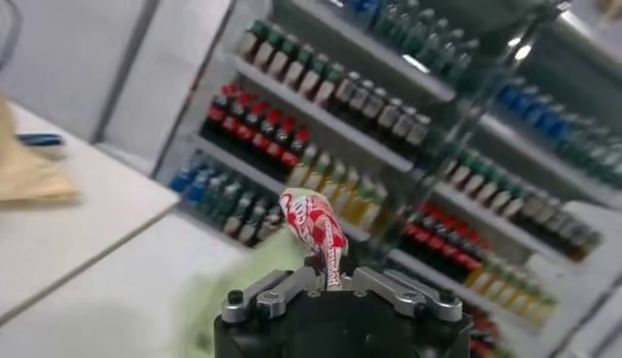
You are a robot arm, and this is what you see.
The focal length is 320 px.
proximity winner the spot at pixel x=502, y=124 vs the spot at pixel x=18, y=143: The spot at pixel x=18, y=143
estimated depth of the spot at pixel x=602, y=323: 2.2 m
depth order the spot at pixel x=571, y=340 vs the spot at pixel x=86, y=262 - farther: The spot at pixel x=571, y=340
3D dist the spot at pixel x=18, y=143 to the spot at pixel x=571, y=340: 2.0 m
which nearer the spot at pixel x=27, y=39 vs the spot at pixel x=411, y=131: The spot at pixel x=411, y=131
